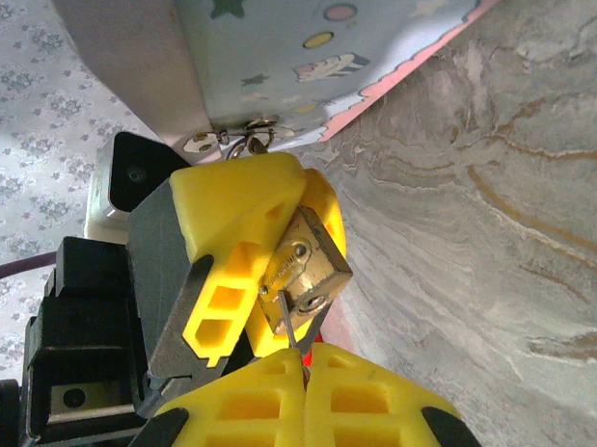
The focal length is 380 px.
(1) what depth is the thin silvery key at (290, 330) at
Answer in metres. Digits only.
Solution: 0.11
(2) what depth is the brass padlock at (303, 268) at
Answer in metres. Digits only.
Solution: 0.10
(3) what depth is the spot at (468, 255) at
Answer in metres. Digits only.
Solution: 0.11
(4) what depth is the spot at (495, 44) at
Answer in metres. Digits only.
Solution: 0.09
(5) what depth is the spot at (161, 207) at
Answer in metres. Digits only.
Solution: 0.12
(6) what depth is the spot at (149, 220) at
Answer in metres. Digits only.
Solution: 0.12
